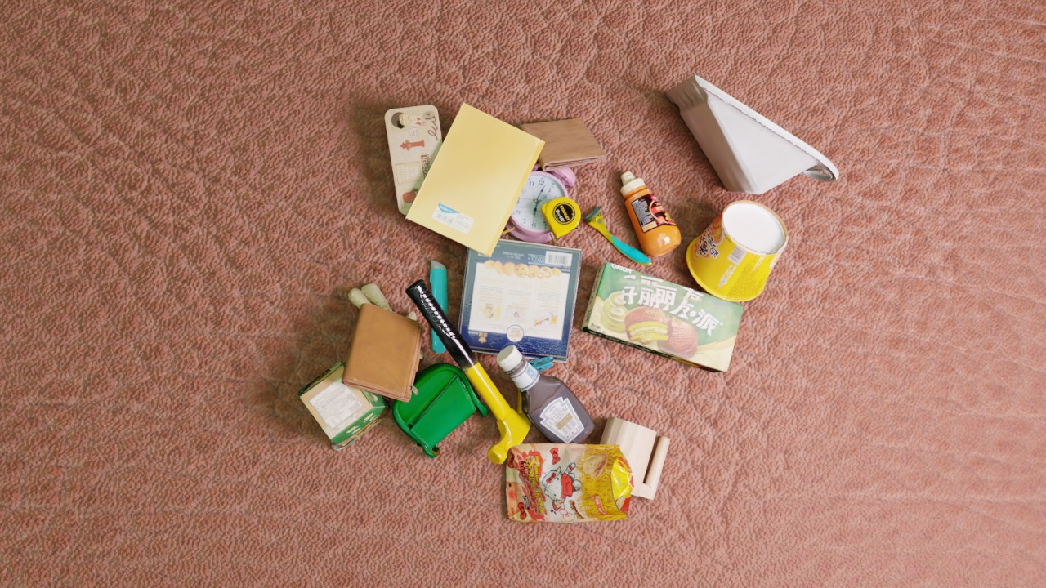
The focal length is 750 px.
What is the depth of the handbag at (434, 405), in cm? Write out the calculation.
Opposite edges: (402, 430), (467, 377)
Actual span across the view ≈ 13.1 cm
Span in pixels = √((467 − 402)² + (430 − 377)²) = 84 px
Depth = focal length × actual span / span in pixels = 750 × 13.1 / 84 = 117.0 cm
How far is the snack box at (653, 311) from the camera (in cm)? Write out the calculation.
Opposite edges: (591, 294), (736, 339)
Actual span across the view ≈ 24.5 cm
Span in pixels = √((736 − 591)² + (339 − 294)²) = 152 px
Depth = focal length × actual span / span in pixels = 750 × 24.5 / 152 = 120.9 cm
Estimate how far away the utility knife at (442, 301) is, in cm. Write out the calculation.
Opposite edges: (437, 261), (440, 353)
Actual span across the view ≈ 14.9 cm
Span in pixels = √((440 − 437)² + (353 − 261)²) = 92 px
Depth = focal length × actual span / span in pixels = 750 × 14.9 / 92 = 121.5 cm
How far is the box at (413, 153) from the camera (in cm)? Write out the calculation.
Opposite edges: (389, 109), (406, 214)
Actual span across the view ≈ 17.2 cm
Span in pixels = √((406 − 389)² + (214 − 109)²) = 106 px
Depth = focal length × actual span / span in pixels = 750 × 17.2 / 106 = 121.7 cm
